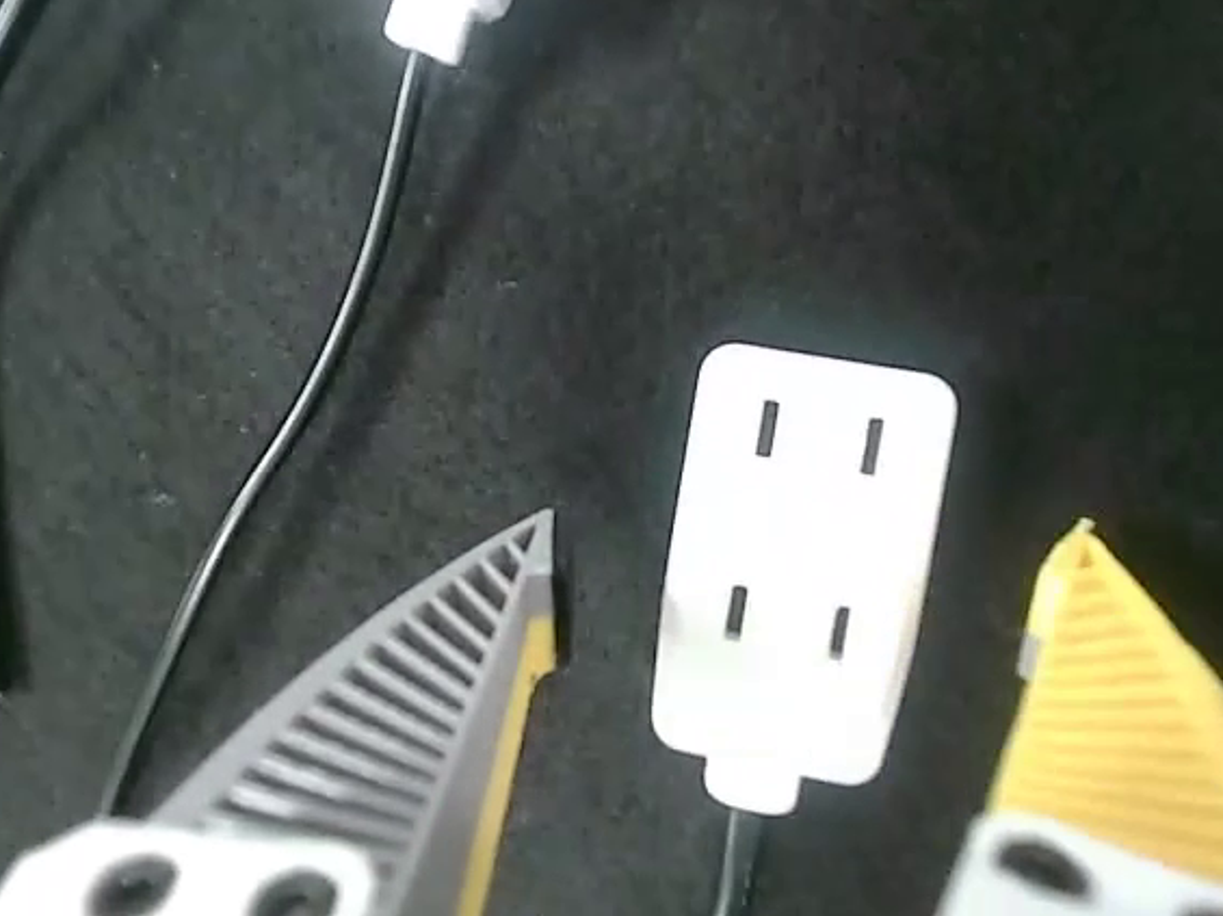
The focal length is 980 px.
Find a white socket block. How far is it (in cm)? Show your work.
Pixel: (801, 566)
Edges: (757, 812), (833, 357)
Apparent size = √((833 − 757)² + (812 − 357)²) = 461 px
True size ≈ 5.6 cm
Distance from the camera = focal length × true size / apparent size = 980 × 5.6 / 461 = 11.9 cm
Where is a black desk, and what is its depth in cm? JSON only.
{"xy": [1072, 144], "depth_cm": 12.4}
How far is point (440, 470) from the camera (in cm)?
14.2
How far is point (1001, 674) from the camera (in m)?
0.129
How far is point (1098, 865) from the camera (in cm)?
7.1
